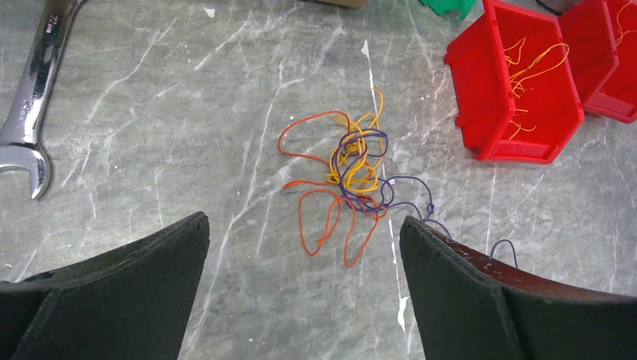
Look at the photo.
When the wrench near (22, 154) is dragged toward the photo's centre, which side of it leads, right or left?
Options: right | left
right

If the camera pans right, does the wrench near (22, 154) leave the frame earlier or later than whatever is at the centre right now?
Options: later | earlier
earlier

